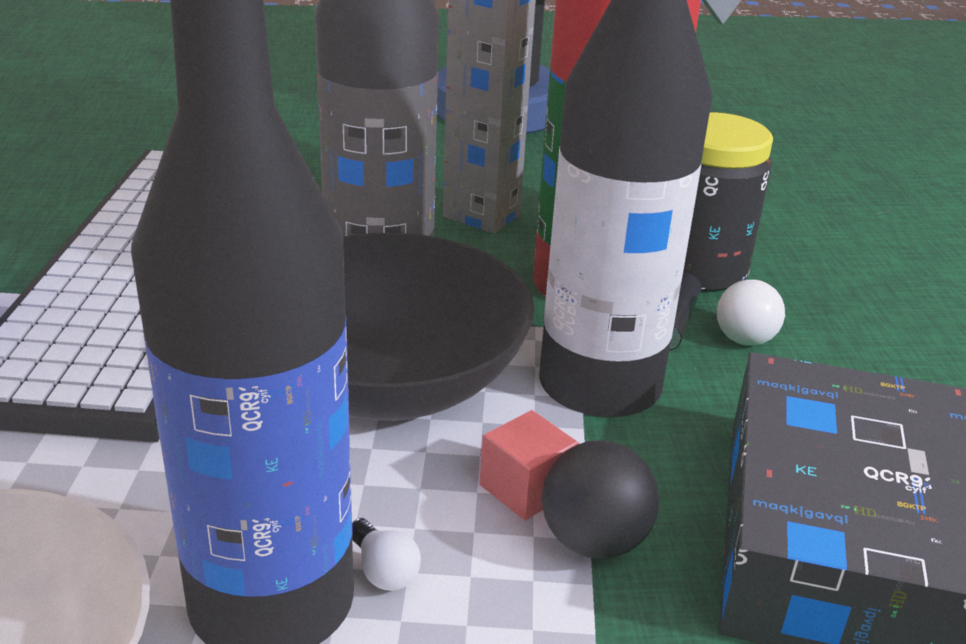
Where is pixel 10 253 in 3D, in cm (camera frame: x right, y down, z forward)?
(-33.6, -4.9, 73.8)

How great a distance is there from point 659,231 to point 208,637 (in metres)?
0.30

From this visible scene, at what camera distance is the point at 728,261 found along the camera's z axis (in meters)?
0.72

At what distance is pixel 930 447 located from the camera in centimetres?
50.7

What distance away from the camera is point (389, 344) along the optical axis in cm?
65.3

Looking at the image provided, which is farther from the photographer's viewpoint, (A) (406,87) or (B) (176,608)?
(A) (406,87)

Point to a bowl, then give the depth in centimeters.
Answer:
(426,323), 66.4 centimeters

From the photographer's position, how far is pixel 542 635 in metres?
0.47

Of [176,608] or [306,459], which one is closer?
[306,459]

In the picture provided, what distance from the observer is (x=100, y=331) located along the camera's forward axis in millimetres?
627

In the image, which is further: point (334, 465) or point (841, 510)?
point (841, 510)

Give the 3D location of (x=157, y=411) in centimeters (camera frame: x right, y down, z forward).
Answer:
(-12.5, 3.4, 39.9)

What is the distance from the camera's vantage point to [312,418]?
39.2cm

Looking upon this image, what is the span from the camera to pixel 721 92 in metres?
1.09

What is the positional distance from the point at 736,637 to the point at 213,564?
0.23m

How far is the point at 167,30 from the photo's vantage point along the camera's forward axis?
46.54 inches

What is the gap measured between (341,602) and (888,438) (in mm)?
277

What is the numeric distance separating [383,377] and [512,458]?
0.13m

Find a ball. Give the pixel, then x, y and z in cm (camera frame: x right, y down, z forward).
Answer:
(750, 312), at (16.9, -0.6, 65.3)
